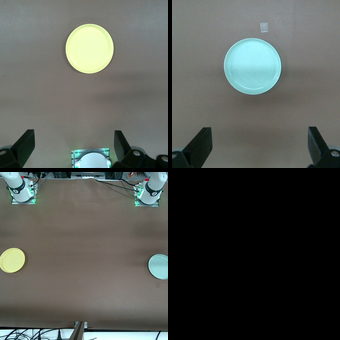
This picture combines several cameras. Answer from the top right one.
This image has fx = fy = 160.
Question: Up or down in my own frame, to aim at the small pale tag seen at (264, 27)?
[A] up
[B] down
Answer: [A]

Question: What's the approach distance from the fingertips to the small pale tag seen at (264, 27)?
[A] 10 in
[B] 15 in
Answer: [B]

